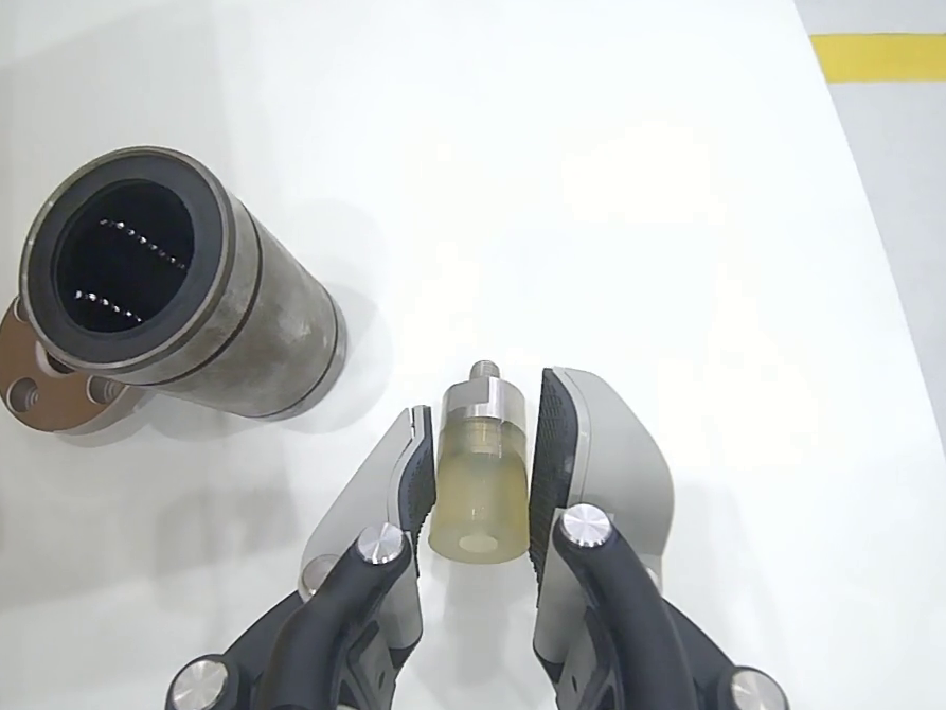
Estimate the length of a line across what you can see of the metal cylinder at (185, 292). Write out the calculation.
True span ~ 4.9 cm
Endpoints: (159, 390), (217, 180)
Span in the image = sqrt((217 - 159)**2 + (390 - 180)**2) = 218 px
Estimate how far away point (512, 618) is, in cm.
16.2
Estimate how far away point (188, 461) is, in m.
0.179
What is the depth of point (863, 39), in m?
0.829
